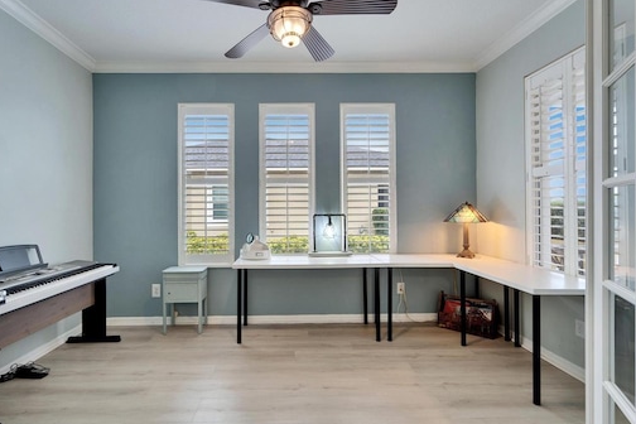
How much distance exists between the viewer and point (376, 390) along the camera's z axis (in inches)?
91.2

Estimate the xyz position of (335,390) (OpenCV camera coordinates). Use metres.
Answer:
(0.10, 1.16, 2.30)

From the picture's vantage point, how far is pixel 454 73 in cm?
383

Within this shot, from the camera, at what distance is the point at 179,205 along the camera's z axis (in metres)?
3.62

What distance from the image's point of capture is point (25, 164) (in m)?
2.61

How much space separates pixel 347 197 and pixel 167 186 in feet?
6.14

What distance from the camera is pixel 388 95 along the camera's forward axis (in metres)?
3.79

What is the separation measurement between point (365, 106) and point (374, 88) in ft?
0.67

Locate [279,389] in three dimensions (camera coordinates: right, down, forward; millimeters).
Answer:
(-256, 1157, 2302)

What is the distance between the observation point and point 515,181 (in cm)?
323

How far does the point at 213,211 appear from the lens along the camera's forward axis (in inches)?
144

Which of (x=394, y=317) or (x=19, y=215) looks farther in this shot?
(x=394, y=317)

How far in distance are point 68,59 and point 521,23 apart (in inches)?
155

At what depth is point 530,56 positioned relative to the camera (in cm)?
305

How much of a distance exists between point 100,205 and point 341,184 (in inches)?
97.8

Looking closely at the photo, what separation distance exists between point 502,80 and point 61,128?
4.00m

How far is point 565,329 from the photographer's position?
2716 millimetres

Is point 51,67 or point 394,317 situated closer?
point 51,67

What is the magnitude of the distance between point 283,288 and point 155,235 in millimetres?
1425

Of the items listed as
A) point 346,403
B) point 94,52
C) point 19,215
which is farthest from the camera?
point 94,52

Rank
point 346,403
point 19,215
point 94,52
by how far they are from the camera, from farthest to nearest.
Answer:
point 94,52 → point 19,215 → point 346,403

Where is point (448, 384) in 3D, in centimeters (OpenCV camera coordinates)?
(87, 115, 243)

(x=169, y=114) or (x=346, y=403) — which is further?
(x=169, y=114)
